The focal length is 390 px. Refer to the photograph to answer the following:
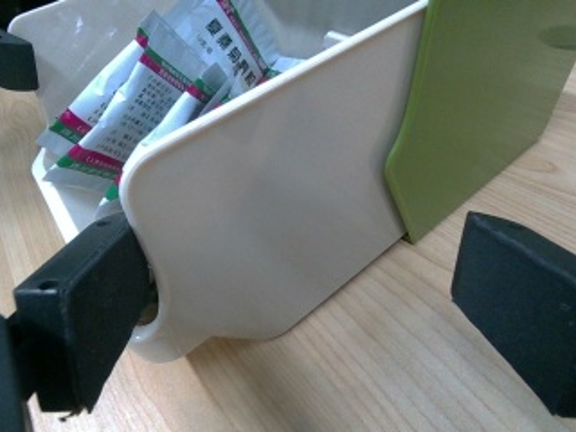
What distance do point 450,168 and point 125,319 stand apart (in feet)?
0.48

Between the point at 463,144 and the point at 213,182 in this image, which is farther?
the point at 463,144

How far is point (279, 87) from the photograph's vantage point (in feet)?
0.26

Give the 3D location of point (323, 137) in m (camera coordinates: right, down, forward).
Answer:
(0.008, -0.019, 0.096)

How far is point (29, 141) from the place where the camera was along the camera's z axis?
301 mm

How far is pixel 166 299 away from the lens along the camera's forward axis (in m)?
0.09

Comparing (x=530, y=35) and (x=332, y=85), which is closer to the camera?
(x=332, y=85)

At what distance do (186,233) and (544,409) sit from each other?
141mm

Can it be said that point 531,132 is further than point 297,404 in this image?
Yes

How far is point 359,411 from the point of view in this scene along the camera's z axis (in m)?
0.14

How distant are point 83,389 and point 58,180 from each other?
0.13 meters

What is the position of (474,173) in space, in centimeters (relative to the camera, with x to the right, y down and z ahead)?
(9.0, -2.1, 19.6)

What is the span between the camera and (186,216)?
82mm

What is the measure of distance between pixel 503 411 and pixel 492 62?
12.4cm

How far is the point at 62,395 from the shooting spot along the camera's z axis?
0.194ft

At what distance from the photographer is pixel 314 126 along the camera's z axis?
3.62 inches

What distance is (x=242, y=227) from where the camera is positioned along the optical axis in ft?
0.32
